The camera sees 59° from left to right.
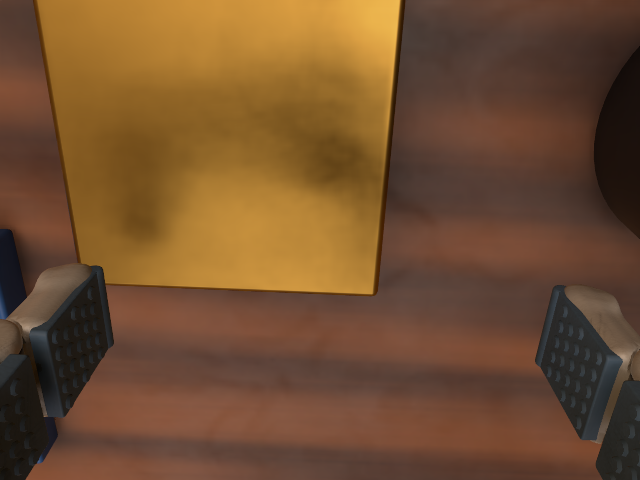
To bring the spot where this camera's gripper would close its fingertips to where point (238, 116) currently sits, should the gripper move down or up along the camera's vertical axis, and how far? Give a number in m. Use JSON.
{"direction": "up", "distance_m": 0.050}

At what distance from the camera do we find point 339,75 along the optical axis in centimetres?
14.1

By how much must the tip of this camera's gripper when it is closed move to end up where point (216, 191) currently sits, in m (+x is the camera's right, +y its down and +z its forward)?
(-0.030, -0.031, 0.016)

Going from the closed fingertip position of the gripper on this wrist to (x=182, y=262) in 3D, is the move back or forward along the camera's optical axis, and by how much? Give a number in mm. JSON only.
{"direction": "forward", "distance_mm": 26}

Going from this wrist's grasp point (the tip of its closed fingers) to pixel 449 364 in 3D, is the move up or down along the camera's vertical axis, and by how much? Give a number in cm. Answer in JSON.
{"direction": "down", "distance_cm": 3.7}

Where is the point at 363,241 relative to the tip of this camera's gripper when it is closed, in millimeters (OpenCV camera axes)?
(11, -17, 22)

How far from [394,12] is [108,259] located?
104mm

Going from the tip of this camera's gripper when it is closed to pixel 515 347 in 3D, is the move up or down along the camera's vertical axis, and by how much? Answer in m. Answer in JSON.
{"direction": "down", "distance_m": 0.028}

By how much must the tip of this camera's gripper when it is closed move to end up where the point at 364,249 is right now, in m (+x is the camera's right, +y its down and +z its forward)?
(0.011, -0.015, 0.023)

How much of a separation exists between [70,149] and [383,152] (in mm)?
84

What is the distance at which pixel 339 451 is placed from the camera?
0.271 meters

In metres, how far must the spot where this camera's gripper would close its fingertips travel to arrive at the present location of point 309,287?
0.030

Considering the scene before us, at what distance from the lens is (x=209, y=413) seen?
262 mm

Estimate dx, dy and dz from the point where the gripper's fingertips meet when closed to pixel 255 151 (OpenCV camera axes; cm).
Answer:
(-1.9, -4.1, 1.1)

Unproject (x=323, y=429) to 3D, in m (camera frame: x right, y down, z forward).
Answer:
(0.002, 0.089, 0.265)

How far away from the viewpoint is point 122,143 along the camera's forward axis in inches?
5.91

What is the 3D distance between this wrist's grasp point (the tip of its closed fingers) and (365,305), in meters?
0.098

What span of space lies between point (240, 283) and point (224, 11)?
75 mm

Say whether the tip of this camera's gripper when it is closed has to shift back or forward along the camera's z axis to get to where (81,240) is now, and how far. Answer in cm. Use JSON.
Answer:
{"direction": "forward", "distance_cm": 2.4}

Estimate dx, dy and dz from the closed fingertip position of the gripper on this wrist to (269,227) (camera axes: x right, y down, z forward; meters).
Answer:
(-0.016, -0.021, 0.021)
